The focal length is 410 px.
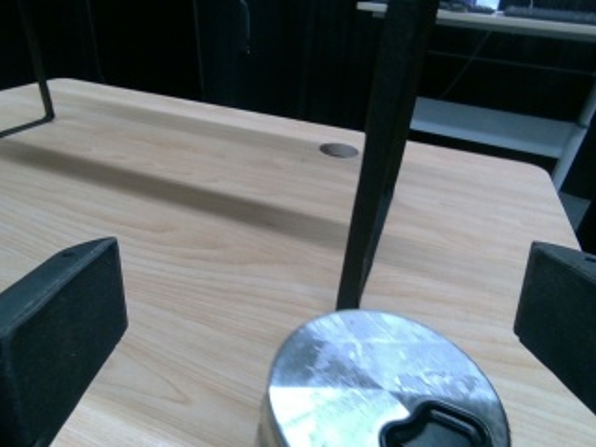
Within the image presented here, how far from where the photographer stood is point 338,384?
0.094 meters

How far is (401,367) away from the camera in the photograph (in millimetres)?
99

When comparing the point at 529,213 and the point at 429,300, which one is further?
the point at 529,213

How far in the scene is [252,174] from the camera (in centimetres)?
42.8

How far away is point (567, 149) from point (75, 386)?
75.42 inches

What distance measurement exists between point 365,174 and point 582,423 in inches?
6.59

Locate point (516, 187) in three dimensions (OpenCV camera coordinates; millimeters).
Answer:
(240, -40, 451)

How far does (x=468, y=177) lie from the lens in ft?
1.526

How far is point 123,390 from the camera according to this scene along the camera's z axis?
201mm

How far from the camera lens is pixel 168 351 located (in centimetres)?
22.4

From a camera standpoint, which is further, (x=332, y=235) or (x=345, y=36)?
(x=345, y=36)

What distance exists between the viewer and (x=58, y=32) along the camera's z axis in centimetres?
141.2

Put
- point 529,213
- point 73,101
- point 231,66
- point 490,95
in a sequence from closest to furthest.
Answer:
point 529,213, point 73,101, point 231,66, point 490,95

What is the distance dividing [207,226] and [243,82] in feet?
4.870

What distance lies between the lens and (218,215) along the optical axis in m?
0.351

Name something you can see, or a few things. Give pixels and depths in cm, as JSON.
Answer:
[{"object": "shiny metal lid", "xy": [388, 395], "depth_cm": 9.2}]

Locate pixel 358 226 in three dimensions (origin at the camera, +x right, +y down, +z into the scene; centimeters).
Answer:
(3.2, 0.1, 21.4)

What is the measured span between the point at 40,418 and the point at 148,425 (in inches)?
5.74
